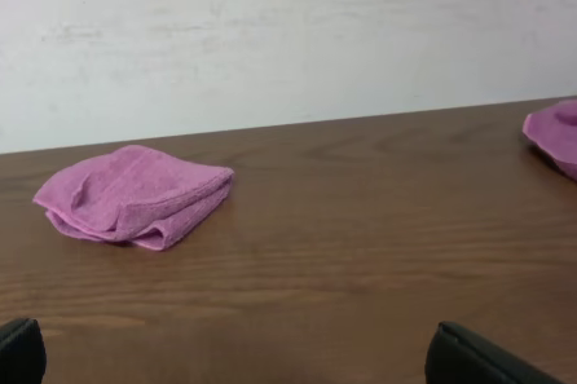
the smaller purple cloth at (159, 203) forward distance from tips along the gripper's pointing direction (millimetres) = 281
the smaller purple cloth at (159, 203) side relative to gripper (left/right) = left
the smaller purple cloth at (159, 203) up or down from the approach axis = down
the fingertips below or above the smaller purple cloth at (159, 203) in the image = below
